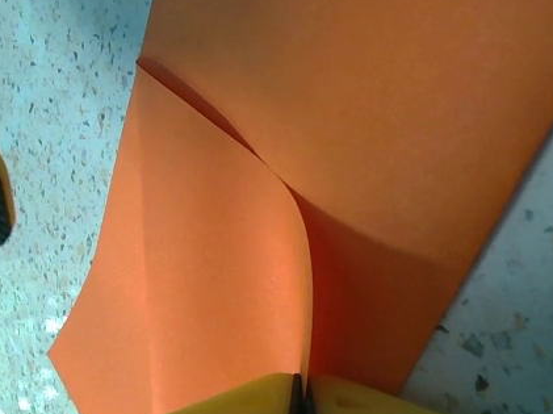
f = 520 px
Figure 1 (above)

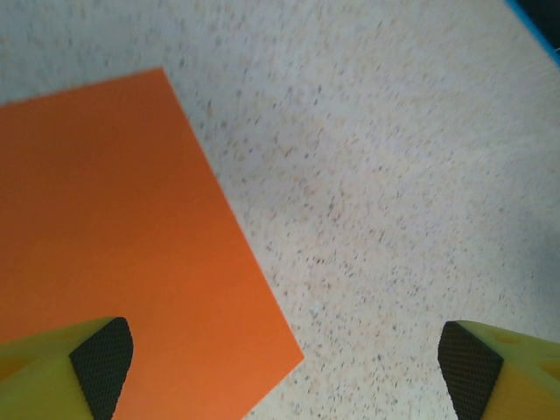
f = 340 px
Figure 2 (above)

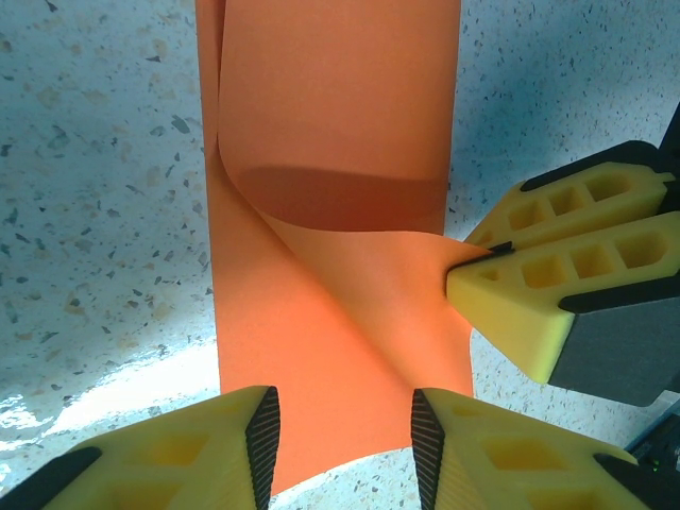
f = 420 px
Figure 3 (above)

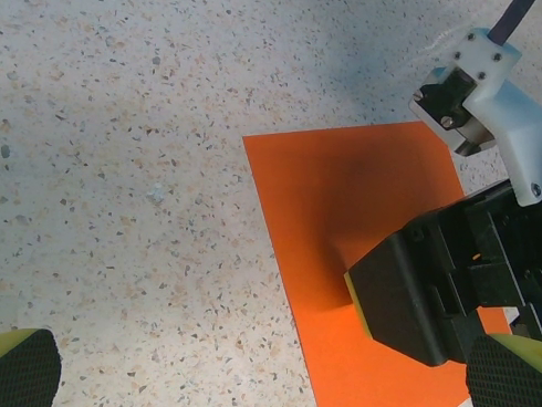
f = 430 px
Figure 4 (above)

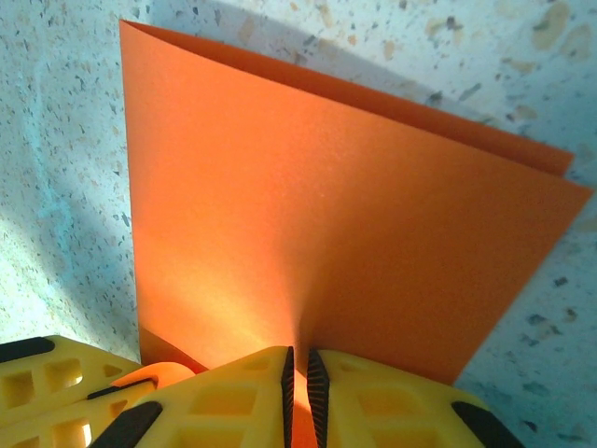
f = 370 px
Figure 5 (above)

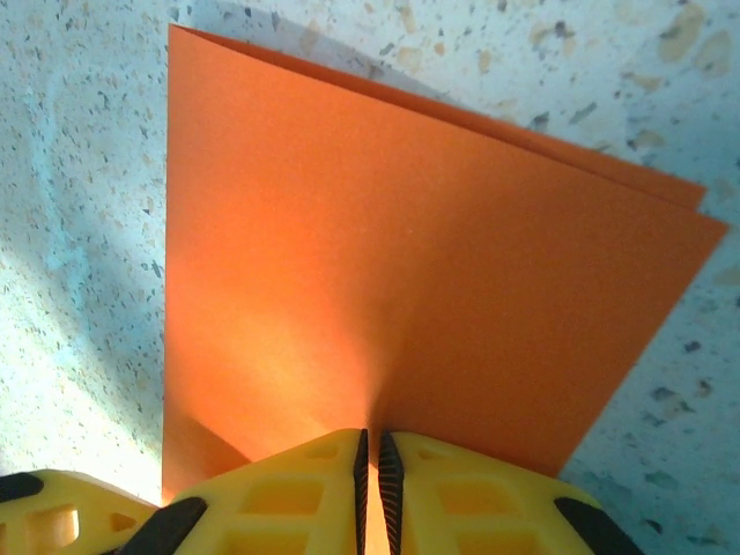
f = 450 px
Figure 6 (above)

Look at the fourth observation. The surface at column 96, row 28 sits 20.1 cm from the camera.
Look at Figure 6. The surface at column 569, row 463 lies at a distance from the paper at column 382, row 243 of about 4.6 cm.
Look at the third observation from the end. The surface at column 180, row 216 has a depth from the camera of 20.3 cm.
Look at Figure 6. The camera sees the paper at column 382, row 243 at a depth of 7.6 cm.
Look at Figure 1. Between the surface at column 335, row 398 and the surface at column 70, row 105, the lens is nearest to the surface at column 335, row 398.
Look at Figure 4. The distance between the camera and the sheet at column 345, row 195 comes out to 26.7 cm.
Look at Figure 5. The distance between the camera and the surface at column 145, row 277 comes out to 12.5 cm.
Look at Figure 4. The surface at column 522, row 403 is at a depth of 7.7 cm.
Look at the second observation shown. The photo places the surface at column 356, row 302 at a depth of 24.3 cm.
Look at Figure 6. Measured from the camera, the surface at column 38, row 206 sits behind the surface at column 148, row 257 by 3.3 cm.
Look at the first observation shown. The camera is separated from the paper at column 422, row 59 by 7.7 cm.
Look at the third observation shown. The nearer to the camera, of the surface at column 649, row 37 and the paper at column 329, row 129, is the paper at column 329, row 129.
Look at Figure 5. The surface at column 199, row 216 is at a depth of 9.8 cm.
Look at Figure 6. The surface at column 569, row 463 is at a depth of 7.1 cm.
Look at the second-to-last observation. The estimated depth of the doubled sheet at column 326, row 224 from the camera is 7.5 cm.
